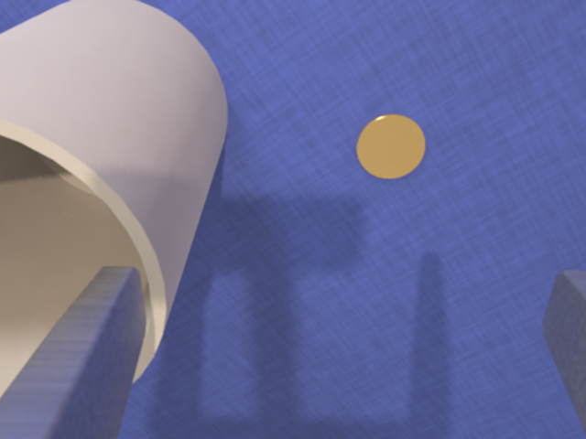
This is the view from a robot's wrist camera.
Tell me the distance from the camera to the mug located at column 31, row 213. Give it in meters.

0.196 metres

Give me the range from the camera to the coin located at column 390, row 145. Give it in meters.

0.213 metres

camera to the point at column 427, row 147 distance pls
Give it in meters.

0.215 metres

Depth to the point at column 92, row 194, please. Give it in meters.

0.223 metres

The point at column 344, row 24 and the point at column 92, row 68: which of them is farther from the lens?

The point at column 344, row 24

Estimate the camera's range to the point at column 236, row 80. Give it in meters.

0.205 metres

